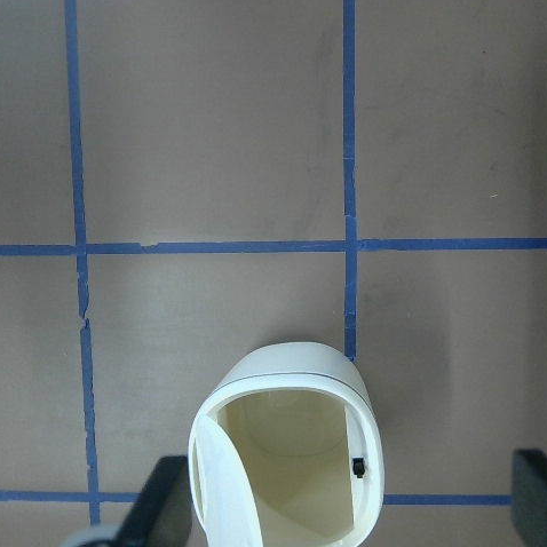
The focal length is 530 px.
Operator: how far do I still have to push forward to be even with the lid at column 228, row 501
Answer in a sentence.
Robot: The forward offset of the lid at column 228, row 501 from the gripper's fingertips along the gripper's pointing direction is 17.2 cm.
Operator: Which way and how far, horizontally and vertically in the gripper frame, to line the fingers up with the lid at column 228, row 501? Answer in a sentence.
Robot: Move the gripper 6.4 cm to the left and 10.5 cm down.
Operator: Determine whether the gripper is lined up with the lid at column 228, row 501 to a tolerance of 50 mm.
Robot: No.
